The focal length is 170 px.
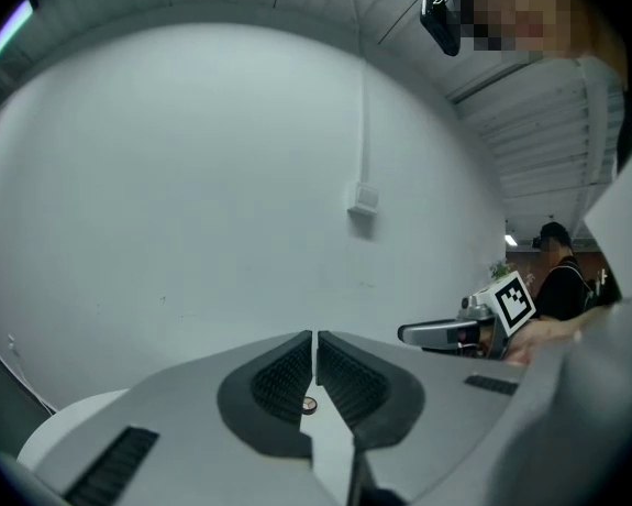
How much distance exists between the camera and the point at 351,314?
0.513 m

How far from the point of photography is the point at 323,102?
47.6cm

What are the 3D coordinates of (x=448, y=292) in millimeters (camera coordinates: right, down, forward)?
(688, 201, 723)

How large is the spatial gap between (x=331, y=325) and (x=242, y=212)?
41.6 cm

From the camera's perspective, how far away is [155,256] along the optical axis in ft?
1.057

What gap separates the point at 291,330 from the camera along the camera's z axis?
448 mm

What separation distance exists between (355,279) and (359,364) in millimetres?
461

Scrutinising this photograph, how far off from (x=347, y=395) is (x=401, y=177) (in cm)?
71.9

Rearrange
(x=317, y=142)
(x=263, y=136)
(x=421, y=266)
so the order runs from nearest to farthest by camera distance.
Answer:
(x=263, y=136), (x=317, y=142), (x=421, y=266)

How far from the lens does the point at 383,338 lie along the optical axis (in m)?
0.563

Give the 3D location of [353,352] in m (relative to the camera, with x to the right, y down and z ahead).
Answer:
(0.020, 0.053, 0.080)

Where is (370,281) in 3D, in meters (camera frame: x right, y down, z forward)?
(0.184, 0.094, 0.538)

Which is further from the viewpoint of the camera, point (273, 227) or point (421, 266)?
point (421, 266)

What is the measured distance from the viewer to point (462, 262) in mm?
773

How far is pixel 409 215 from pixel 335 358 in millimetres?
662

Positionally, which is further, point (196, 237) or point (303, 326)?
point (303, 326)

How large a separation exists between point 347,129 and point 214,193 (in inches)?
19.36

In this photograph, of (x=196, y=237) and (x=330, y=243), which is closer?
(x=196, y=237)

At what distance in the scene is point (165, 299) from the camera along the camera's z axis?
33.0 centimetres

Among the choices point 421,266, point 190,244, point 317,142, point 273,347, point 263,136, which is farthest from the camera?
point 421,266

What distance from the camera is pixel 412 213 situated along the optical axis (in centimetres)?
61.2

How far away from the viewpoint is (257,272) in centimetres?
41.8

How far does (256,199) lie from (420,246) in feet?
2.094
